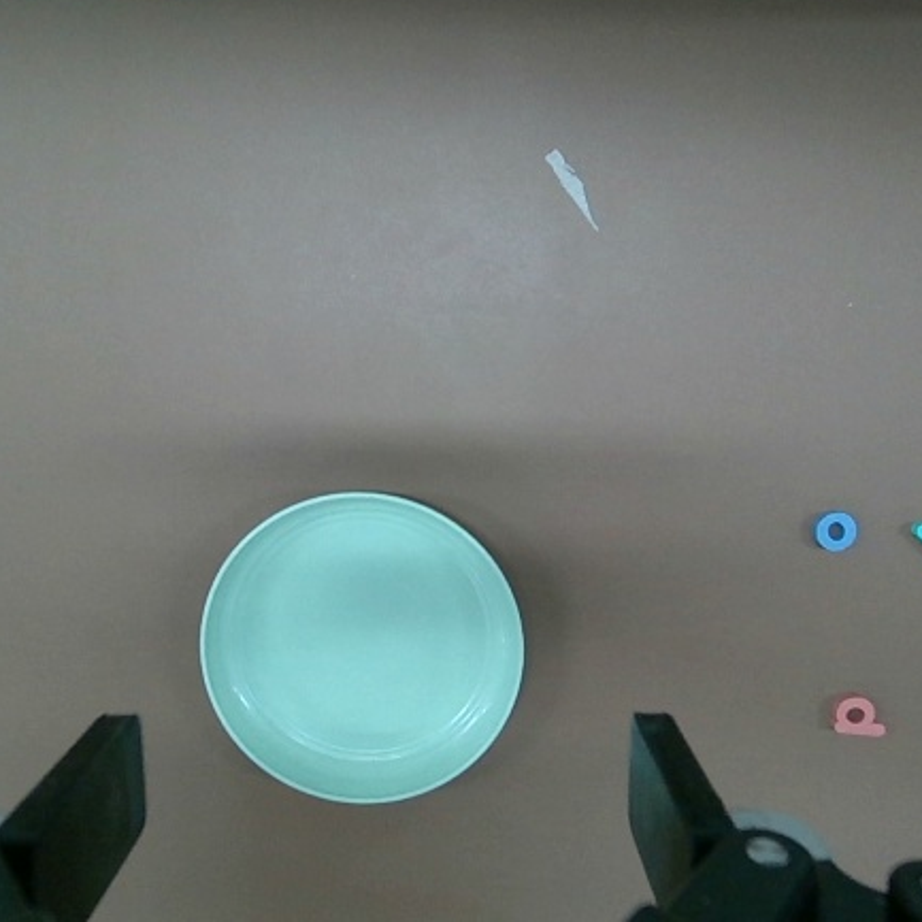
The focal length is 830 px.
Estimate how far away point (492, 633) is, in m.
0.514
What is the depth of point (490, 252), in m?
0.500
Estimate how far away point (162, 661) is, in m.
0.532
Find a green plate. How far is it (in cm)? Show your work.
Location: (363, 646)
Edges: (201, 648), (524, 648)
Size in the image = 524 - 201 = 323 px
Physical size ≈ 19.8 cm
Distance from the camera = focal length × physical size / size in the image = 830 × 19.8 / 323 = 50.9 cm
